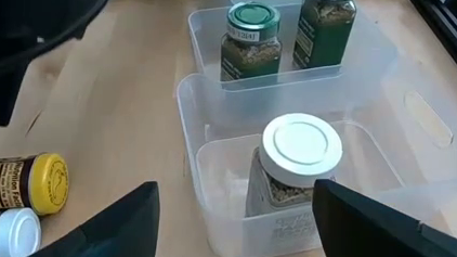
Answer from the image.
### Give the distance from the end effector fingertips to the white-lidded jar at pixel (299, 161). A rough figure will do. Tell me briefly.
The gap is 10 centimetres.

